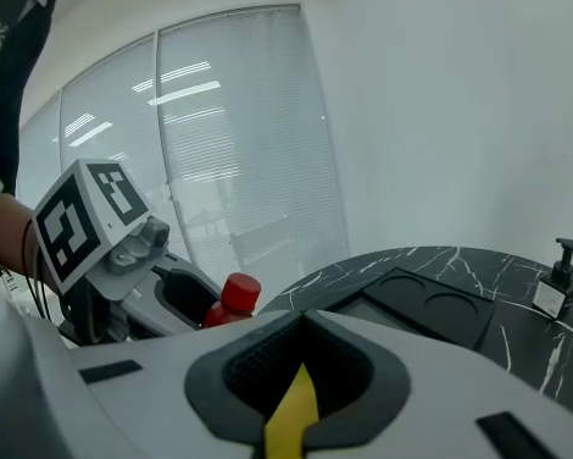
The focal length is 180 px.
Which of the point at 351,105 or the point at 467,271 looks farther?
the point at 351,105

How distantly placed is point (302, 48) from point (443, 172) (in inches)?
47.69

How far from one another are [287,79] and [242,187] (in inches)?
30.16

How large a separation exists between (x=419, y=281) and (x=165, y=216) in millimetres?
1375

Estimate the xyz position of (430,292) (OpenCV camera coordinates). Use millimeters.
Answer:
(229, 105, 237)

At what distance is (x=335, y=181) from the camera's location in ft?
3.836

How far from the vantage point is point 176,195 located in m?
1.120

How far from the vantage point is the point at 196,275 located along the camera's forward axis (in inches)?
7.44

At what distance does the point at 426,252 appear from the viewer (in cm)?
49.0

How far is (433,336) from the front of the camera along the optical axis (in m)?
0.173

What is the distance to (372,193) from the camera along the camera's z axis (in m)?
1.062

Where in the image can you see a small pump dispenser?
[554, 275]

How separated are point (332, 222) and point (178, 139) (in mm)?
1156

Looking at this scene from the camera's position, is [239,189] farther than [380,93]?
Yes

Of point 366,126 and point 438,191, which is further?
point 366,126

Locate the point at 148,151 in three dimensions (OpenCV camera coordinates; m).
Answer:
(-0.928, -0.495, 1.031)

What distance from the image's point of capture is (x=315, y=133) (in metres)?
1.085

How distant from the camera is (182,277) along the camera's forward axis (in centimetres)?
17.4
